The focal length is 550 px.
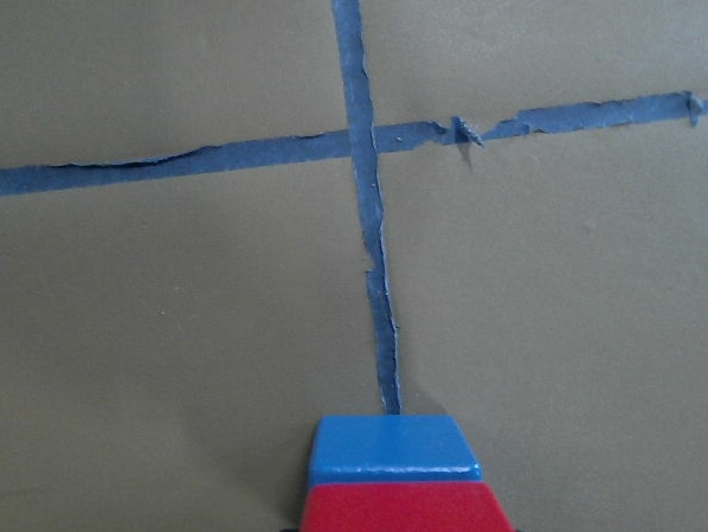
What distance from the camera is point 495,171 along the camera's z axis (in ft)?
0.671

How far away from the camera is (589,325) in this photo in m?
0.206

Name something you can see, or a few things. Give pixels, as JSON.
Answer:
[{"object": "blue block", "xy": [394, 448]}]

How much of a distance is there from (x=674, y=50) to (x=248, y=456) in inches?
8.69

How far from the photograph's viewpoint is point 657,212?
20.6cm

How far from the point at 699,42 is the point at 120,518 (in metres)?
0.281

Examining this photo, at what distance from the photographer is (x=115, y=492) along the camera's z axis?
0.205 m

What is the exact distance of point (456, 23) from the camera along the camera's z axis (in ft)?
0.667

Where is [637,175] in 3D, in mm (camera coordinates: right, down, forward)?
(107, -34, 205)

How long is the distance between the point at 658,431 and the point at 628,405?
0.016 m

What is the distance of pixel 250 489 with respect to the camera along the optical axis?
0.675 ft

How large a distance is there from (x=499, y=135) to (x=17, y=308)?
18.8cm

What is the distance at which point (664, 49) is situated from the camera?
0.204m

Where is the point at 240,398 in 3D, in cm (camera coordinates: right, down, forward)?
(-4.2, 4.9, 20.5)

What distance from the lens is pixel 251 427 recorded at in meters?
0.205
